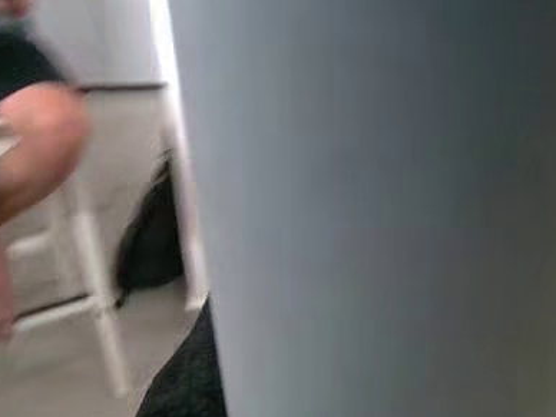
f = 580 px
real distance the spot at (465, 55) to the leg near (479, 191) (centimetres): 1.0
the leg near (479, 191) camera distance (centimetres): 4.3
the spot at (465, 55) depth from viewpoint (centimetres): 4.0
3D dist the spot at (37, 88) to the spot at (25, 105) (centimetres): 3.5
